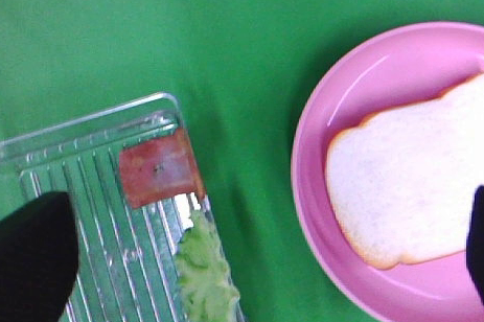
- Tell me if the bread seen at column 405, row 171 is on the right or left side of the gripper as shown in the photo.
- Right.
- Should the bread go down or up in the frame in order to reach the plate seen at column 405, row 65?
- Up.
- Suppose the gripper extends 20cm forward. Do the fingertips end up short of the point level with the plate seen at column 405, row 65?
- Yes.
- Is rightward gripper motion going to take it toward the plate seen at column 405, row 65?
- Yes.
